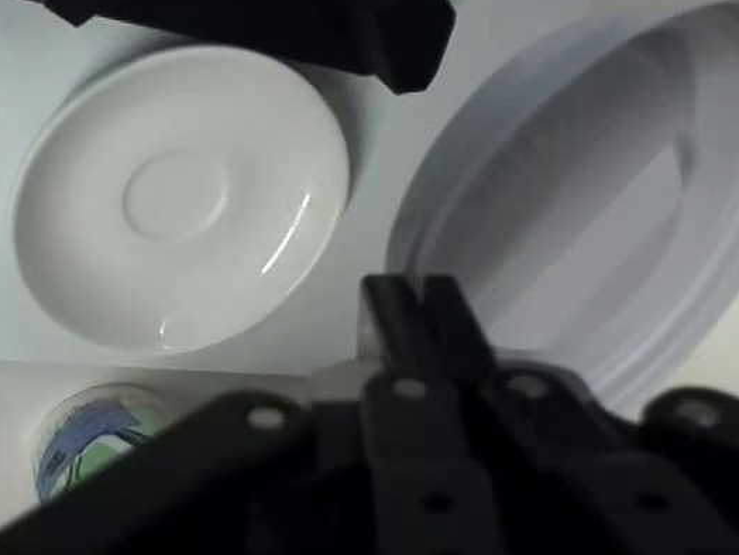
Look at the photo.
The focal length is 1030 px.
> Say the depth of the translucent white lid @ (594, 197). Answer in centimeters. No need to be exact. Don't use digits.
Twenty-one centimetres
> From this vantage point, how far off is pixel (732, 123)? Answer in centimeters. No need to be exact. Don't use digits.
Twenty-one centimetres
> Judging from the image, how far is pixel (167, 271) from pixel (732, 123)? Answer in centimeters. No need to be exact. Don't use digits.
Twenty-two centimetres
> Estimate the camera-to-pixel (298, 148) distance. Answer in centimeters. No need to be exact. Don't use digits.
Thirty-six centimetres
